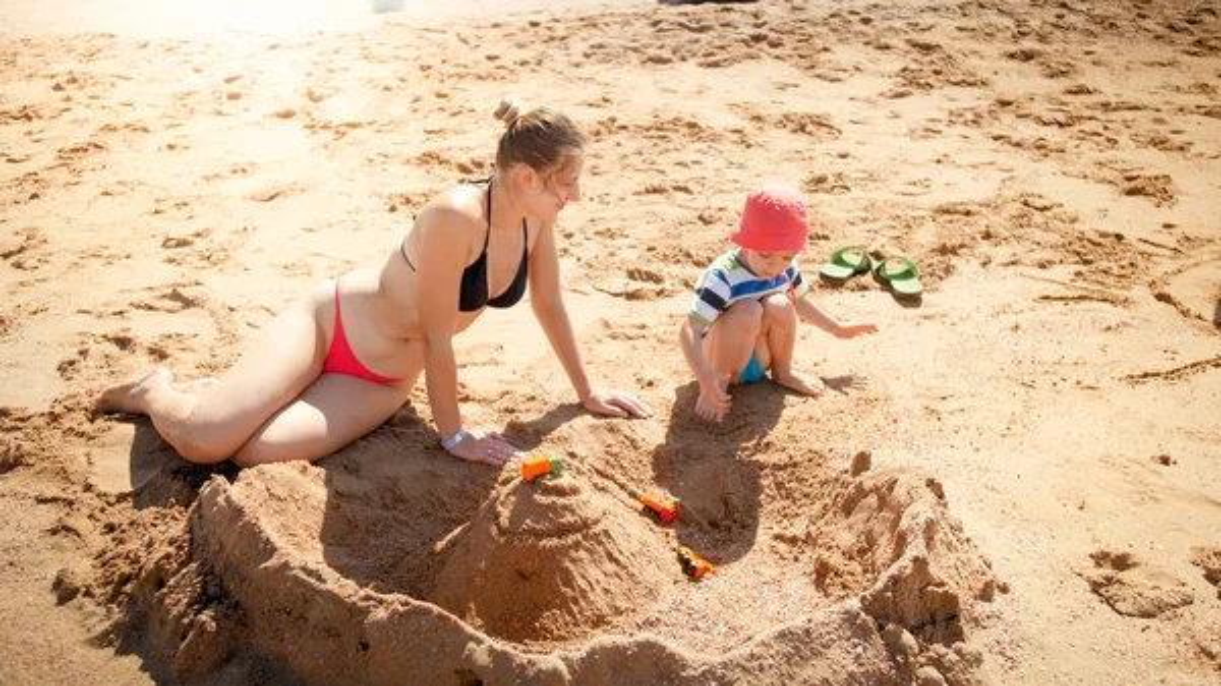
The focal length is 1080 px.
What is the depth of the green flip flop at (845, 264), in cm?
482.0
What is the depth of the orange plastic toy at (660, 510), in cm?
322.3
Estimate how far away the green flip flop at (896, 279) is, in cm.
471.1
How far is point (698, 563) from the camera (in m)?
2.97
